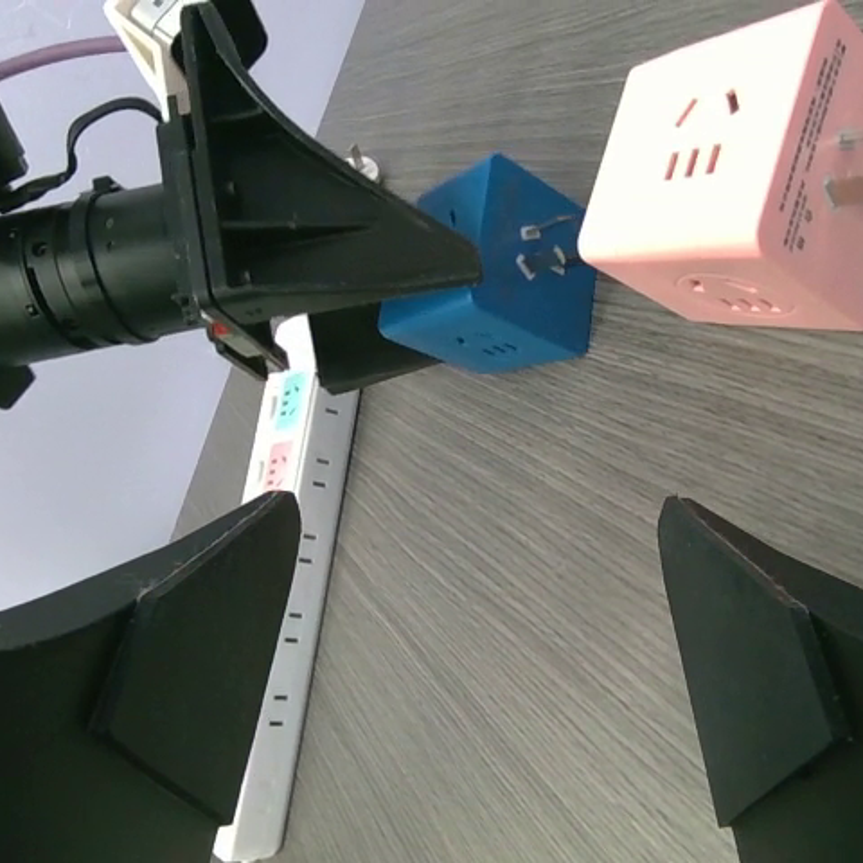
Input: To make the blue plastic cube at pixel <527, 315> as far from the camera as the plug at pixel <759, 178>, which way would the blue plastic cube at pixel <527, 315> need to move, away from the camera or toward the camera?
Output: Toward the camera
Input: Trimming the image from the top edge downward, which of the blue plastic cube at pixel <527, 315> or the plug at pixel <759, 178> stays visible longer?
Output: The blue plastic cube
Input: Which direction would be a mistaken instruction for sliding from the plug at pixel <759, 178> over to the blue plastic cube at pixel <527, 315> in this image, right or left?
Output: Right
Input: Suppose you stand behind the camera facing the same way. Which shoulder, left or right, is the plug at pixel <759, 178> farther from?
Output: Left
